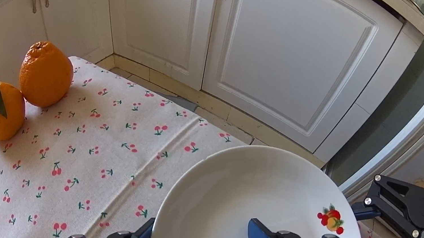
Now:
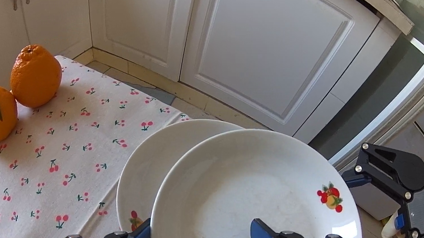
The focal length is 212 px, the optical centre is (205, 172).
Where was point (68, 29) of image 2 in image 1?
[88, 34]
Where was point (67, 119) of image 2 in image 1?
[75, 120]
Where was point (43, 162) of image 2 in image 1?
[46, 164]
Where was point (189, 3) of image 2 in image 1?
[210, 9]
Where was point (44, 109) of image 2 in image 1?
[53, 109]
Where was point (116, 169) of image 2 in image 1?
[123, 176]
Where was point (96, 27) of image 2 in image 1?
[117, 33]
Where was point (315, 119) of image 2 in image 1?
[339, 131]
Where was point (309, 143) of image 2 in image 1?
[331, 159]
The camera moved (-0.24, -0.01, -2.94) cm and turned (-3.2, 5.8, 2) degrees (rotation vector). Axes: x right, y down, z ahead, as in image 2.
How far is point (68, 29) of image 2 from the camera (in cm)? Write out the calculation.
In image 1: (88, 34)
Lens distortion: too large to triangulate
Depth ~ 72.0 cm
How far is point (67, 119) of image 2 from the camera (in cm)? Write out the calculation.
In image 1: (75, 120)
Lens distortion: too large to triangulate
Depth ~ 22.7 cm
